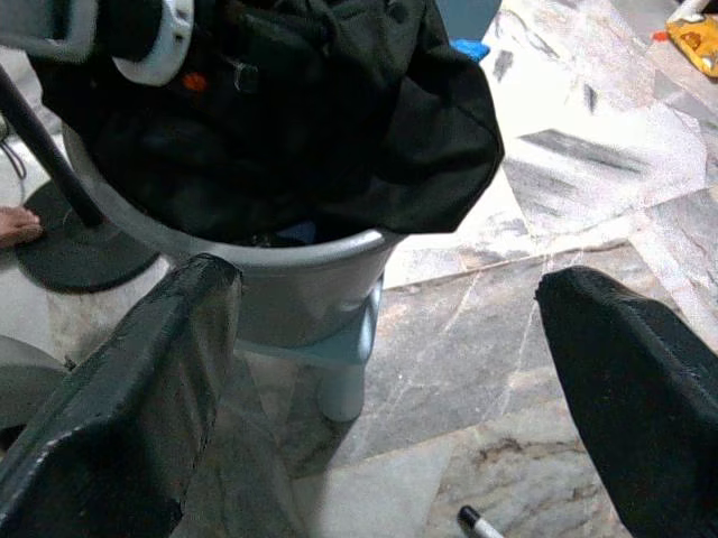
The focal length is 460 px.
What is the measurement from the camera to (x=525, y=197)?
3.481 feet

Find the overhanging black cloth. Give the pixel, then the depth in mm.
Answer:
(427, 133), 324 mm

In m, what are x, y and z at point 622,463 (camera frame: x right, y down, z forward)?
(0.043, 0.033, 0.074)

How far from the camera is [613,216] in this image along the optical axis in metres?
1.065

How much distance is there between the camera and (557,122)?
118.7 centimetres

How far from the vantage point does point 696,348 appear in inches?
2.56

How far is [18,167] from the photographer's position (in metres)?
0.951

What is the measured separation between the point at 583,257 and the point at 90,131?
0.980 m

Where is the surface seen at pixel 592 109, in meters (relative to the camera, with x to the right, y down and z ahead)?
(0.636, -0.422, 1.225)

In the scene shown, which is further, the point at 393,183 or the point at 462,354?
the point at 462,354

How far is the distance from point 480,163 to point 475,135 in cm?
2.1

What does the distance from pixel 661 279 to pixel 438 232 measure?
2.985 ft

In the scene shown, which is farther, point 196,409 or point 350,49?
point 350,49

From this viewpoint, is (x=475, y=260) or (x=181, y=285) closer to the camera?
(x=181, y=285)

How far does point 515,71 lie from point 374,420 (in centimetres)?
102.3

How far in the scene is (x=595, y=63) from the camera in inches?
51.89

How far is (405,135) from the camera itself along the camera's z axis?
0.318 metres

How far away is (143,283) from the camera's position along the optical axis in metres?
0.867

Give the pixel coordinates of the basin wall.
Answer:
(281, 287)
